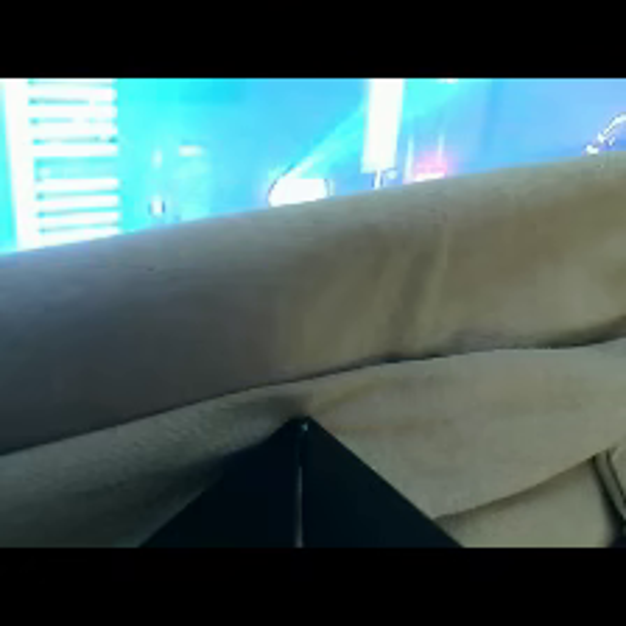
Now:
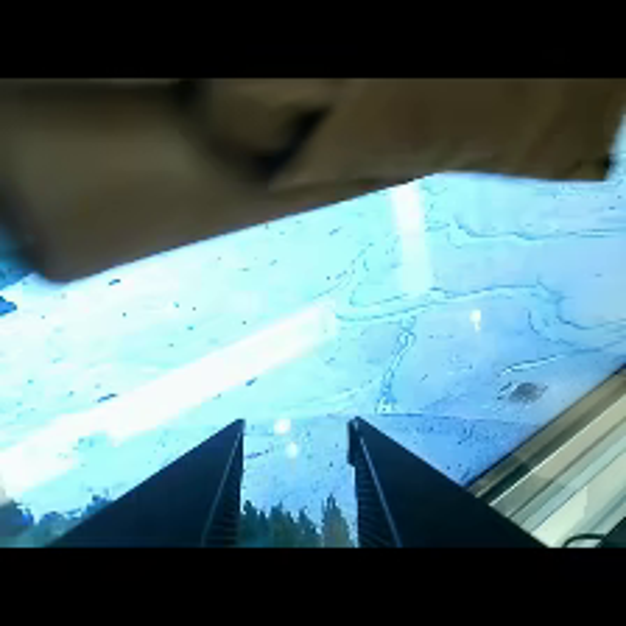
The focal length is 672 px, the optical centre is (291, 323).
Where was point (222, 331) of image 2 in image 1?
out of view
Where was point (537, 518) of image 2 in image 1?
out of view
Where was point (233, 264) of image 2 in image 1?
out of view
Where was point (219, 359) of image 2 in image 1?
out of view
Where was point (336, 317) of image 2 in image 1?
out of view
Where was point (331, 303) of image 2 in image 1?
out of view
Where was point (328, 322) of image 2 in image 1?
out of view
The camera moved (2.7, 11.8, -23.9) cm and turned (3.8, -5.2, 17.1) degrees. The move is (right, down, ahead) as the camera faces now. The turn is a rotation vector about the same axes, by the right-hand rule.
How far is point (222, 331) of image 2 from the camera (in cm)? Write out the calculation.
Same point in image 1: out of view, so can't triangulate
Depth ≈ 38.6 cm
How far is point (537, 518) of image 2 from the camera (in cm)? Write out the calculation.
Same point in image 1: out of view, so can't triangulate
Depth ≈ 61.3 cm
